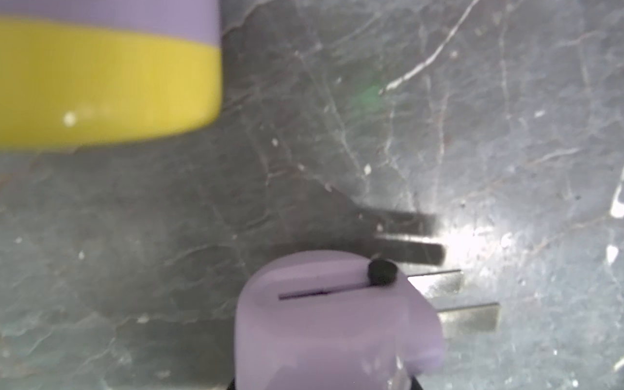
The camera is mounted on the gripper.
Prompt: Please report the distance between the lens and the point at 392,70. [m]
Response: around 0.069 m

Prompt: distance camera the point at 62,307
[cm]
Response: around 9.1 cm

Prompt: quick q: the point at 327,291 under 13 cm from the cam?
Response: yes

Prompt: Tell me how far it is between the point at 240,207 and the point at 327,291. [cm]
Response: around 2.8 cm

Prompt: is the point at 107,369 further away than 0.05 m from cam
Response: yes

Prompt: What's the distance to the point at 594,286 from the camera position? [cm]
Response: around 8.6 cm

